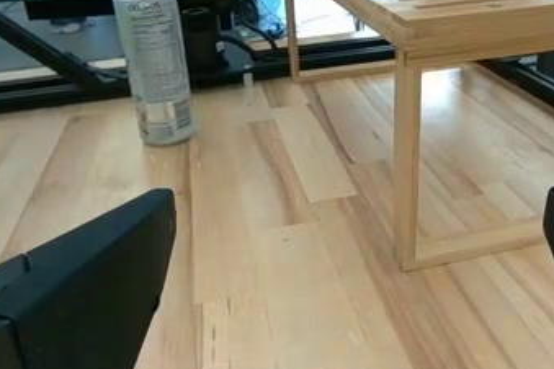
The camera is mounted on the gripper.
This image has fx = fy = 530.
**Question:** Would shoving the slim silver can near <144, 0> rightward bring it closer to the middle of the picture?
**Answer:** yes

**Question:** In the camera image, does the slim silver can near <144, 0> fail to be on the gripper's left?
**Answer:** no

